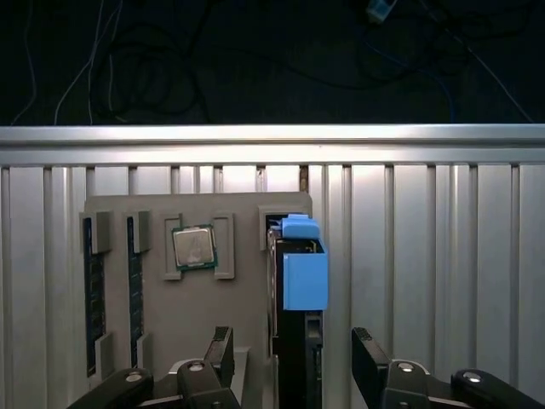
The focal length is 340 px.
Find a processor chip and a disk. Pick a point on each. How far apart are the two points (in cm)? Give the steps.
Processor chip: at (194, 248), depth: about 29.3 cm
Disk: at (305, 278), depth: about 15.4 cm
Offset across the image: about 8.3 cm
Depth offset = 29.3 - 15.4 = 13.9 cm
Straight-line distance = sqrt(offset across the image^2 + depth offset^2) = sqrt(8.3^2 + 13.9^2) = 16.2 cm
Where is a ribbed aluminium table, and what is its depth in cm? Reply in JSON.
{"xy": [443, 256], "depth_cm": 31.6}
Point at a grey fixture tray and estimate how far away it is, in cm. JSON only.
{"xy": [248, 212], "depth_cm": 30.5}
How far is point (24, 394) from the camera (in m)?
0.314
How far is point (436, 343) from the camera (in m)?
0.316
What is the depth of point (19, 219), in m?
0.310
